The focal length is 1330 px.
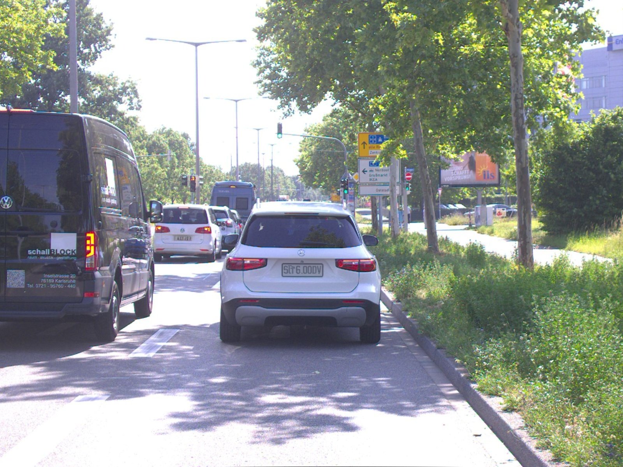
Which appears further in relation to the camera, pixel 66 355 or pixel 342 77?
pixel 342 77

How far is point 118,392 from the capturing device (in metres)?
11.1

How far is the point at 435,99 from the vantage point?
33597 mm

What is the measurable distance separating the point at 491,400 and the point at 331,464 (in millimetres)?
2228

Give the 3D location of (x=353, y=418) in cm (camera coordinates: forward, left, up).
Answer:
(989, -31, -137)

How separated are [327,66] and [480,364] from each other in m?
39.9

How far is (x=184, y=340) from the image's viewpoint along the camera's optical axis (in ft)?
50.0

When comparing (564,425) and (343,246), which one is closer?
(564,425)

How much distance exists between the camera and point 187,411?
1025cm

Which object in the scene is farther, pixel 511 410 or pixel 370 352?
pixel 370 352

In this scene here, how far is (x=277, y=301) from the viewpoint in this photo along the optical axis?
47.0 ft

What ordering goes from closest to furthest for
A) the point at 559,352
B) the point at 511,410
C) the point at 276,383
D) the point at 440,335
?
1. the point at 511,410
2. the point at 559,352
3. the point at 276,383
4. the point at 440,335

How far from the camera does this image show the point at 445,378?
12302 millimetres

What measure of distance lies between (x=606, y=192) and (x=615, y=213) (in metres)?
0.89

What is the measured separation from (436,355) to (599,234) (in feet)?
111

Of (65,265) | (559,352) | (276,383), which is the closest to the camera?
(559,352)

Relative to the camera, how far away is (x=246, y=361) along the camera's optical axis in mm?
13481

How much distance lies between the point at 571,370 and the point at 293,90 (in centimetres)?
5468

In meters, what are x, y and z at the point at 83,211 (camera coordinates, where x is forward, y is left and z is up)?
(13.82, 2.35, 0.22)

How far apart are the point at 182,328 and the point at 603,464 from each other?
1122 centimetres

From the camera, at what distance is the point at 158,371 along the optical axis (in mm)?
12593

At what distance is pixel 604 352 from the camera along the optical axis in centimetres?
928

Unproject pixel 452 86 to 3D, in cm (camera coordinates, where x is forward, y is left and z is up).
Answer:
(3291, -349, 361)
